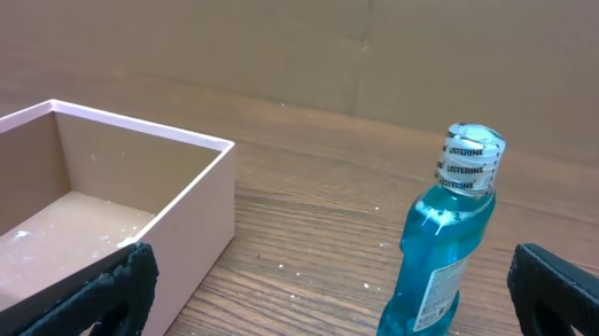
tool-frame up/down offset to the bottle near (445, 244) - 7 cm down
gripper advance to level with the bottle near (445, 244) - 9 cm
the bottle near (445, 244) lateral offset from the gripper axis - 7 cm to the right
